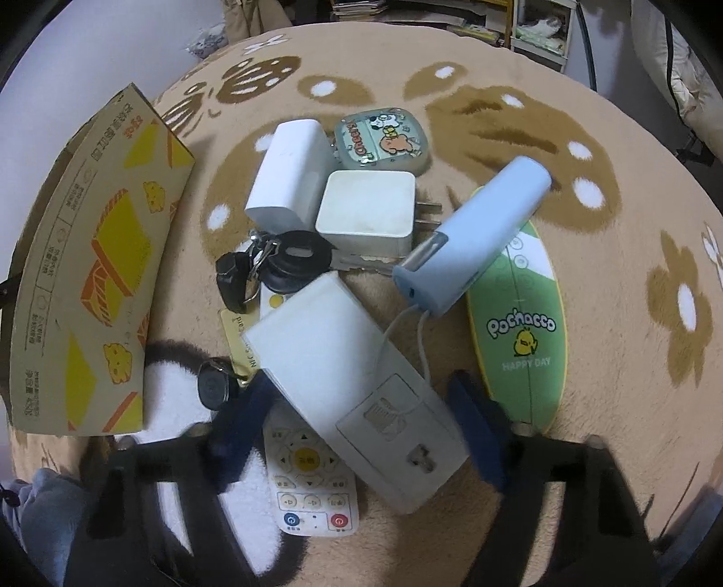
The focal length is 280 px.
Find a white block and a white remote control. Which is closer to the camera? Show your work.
White block: at (367, 208), depth ~ 14.0 cm
White remote control: at (312, 486), depth ~ 10.7 cm
Compare the depths: 10.7 < 14.0
Closer: white remote control
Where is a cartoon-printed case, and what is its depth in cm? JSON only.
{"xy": [385, 139], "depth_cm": 15.0}
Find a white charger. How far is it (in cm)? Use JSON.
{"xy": [297, 165], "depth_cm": 12.8}
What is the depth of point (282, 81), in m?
0.23
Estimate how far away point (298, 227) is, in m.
0.14
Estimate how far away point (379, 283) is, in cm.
14.9
